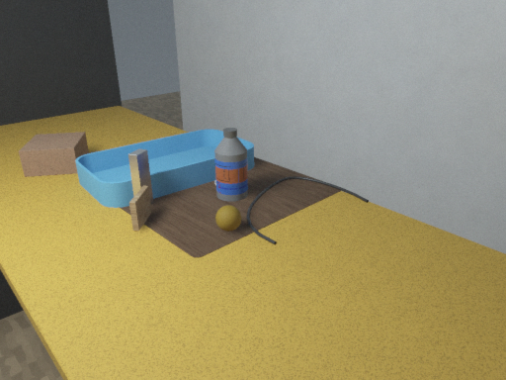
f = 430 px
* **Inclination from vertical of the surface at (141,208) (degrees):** 0
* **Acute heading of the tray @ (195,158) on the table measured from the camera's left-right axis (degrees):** 38
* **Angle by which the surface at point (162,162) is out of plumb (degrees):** 90
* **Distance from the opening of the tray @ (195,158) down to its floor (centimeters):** 5.0
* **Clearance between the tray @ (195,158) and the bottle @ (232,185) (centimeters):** 5.9
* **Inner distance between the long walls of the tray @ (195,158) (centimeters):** 21.8
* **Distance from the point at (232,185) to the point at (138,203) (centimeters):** 20.6
